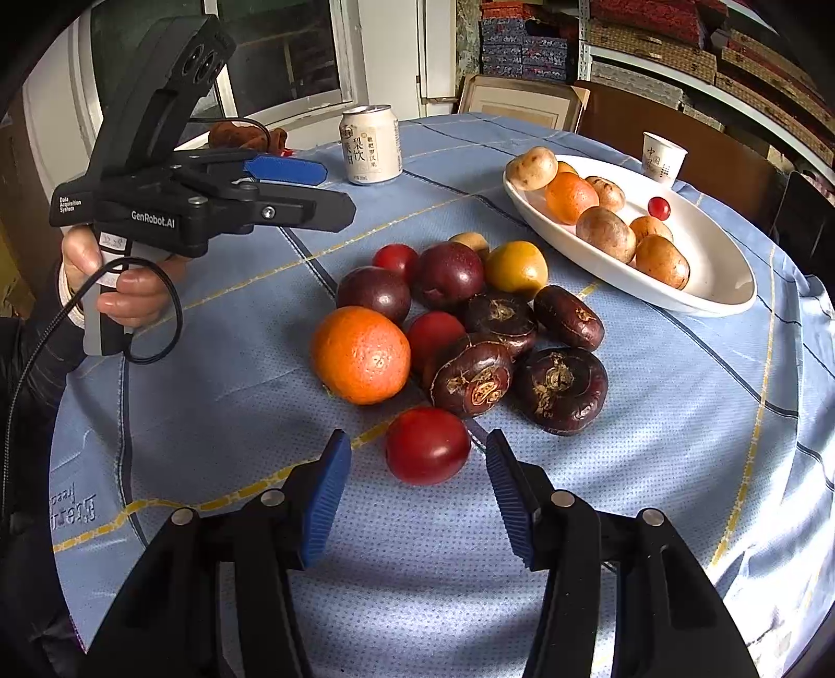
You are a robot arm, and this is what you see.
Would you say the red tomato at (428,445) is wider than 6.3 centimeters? Nope
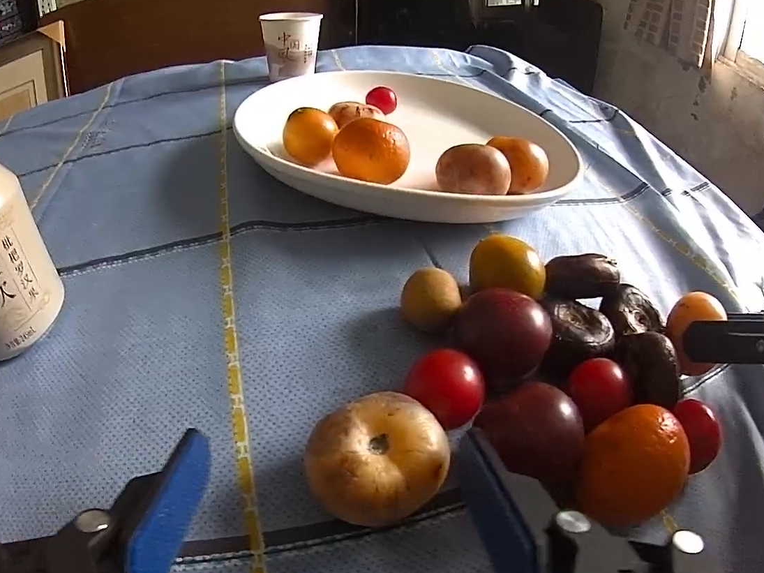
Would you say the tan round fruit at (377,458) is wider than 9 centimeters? Nope
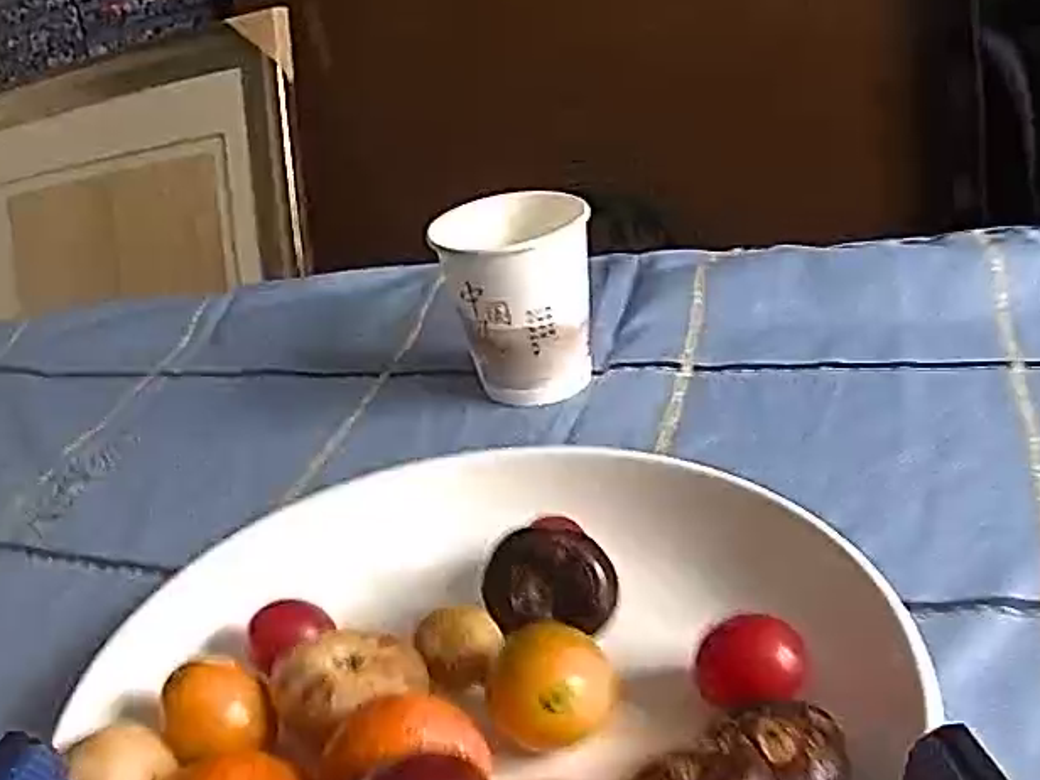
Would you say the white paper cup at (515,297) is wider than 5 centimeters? Yep
